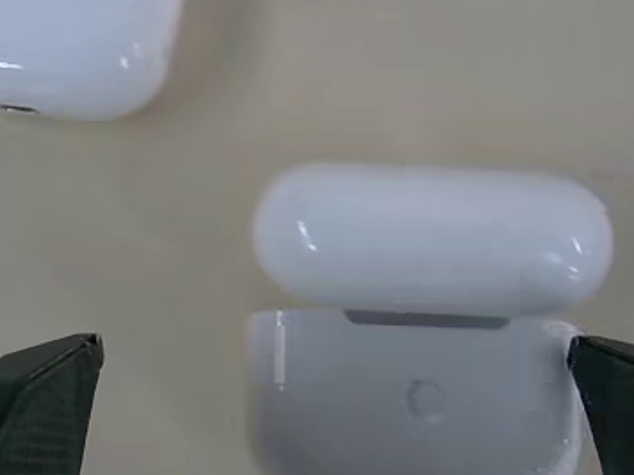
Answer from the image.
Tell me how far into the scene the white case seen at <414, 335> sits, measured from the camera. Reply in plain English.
It's about 0.093 m away.

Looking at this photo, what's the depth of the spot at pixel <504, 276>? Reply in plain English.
It's 0.085 m away.

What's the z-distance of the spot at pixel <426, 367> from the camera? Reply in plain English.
Its depth is about 0.093 m.

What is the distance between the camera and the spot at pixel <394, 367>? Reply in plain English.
0.093 m or so.

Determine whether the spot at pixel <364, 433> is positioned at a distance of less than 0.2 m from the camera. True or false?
True.

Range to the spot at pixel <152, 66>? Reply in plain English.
Approximately 0.117 m.

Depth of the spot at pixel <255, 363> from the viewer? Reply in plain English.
Its depth is about 0.099 m.

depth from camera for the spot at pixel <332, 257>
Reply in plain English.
0.086 m from the camera.

